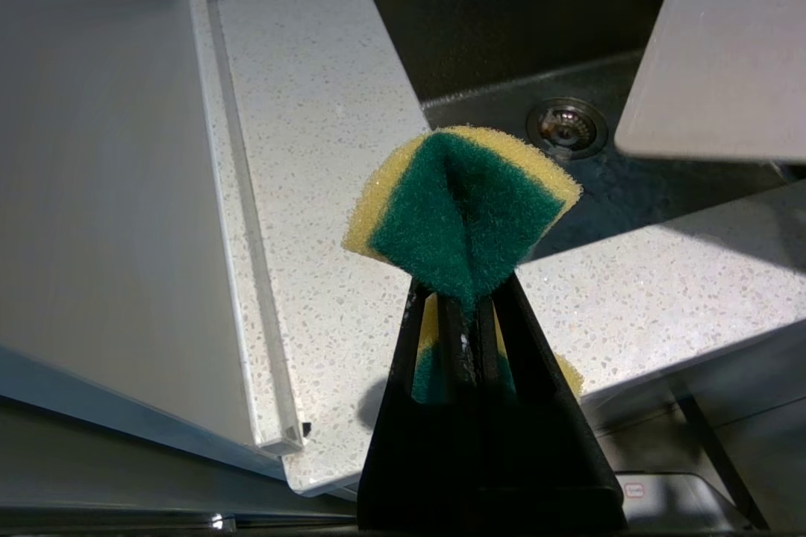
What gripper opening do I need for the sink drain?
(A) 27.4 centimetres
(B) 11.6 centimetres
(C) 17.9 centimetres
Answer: (B) 11.6 centimetres
